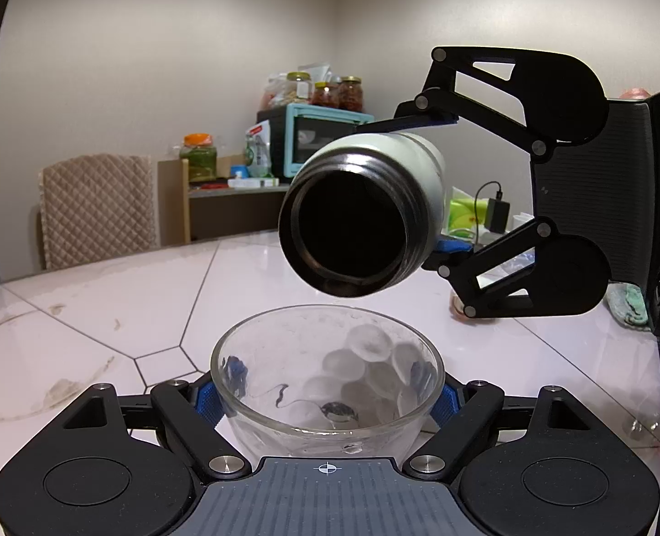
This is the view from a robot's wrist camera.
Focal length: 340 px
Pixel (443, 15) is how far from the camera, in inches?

40.3

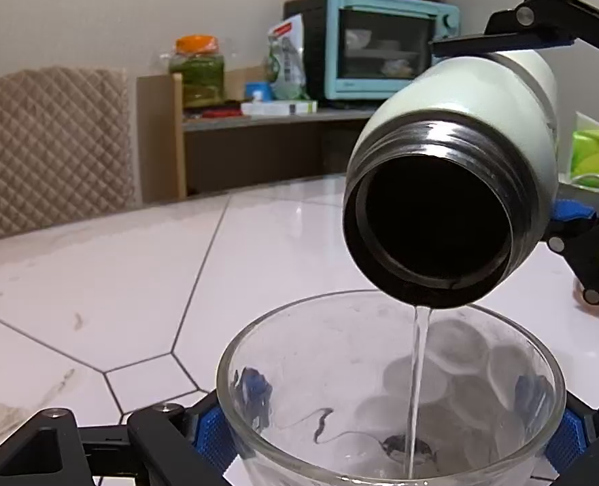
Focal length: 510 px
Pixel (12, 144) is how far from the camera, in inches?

40.4

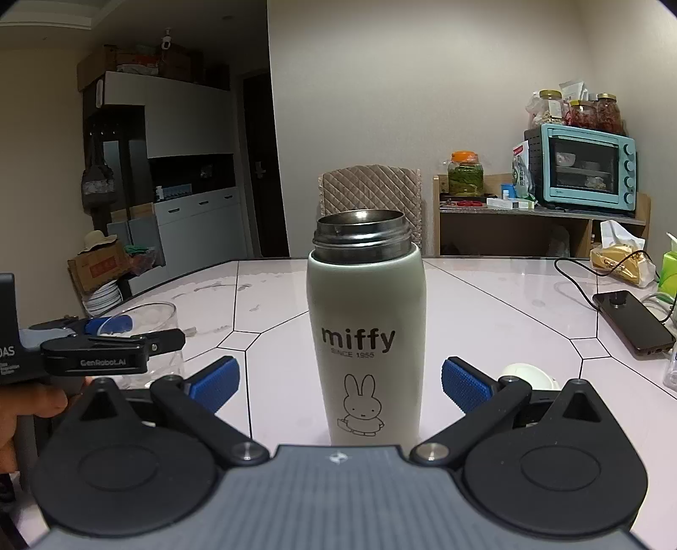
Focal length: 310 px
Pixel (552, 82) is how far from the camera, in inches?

37.5

